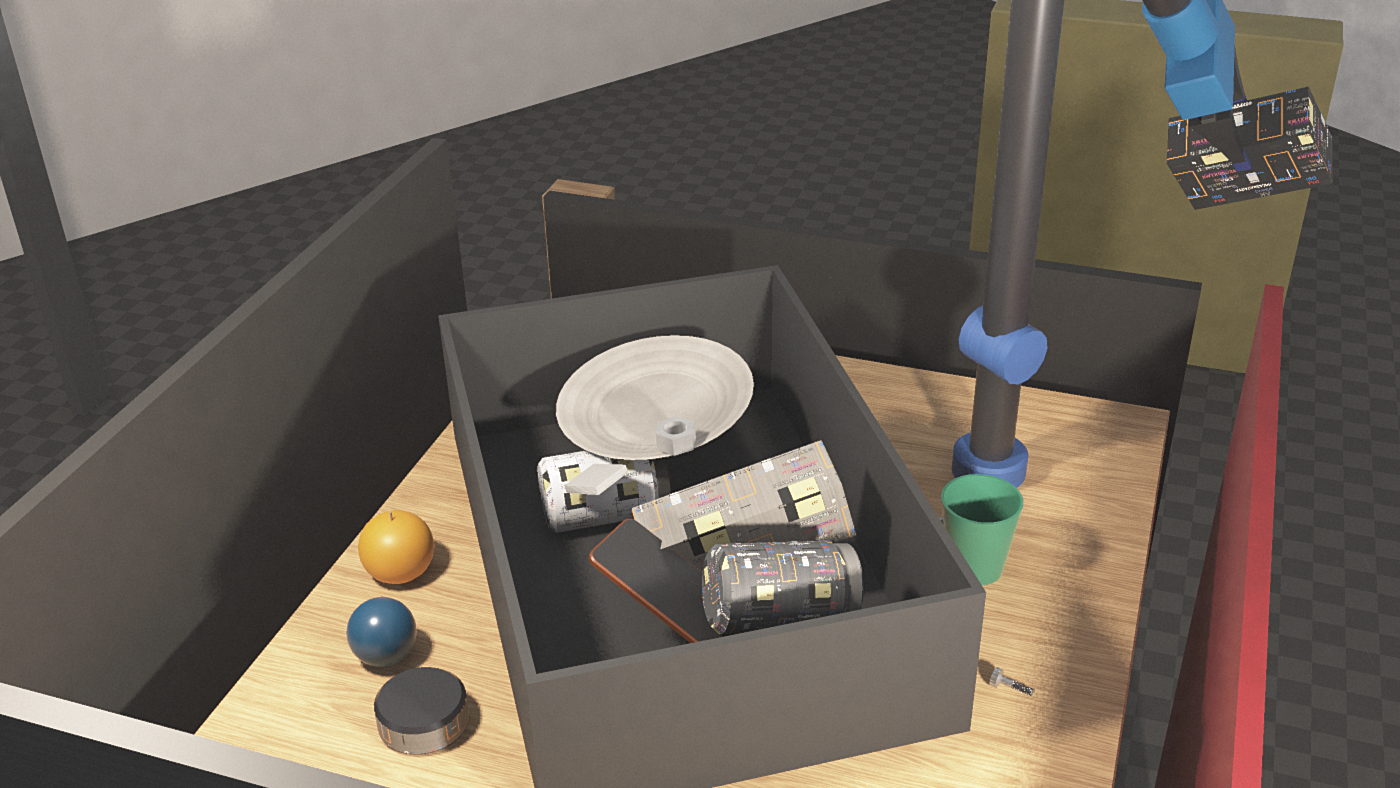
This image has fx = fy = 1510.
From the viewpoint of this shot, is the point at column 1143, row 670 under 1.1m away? No.
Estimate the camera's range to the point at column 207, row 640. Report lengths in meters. 1.63m.
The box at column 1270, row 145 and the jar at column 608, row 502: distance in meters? 0.82m.
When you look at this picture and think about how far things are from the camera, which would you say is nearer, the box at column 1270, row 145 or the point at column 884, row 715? The point at column 884, row 715.
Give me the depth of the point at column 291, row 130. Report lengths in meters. 4.09m.
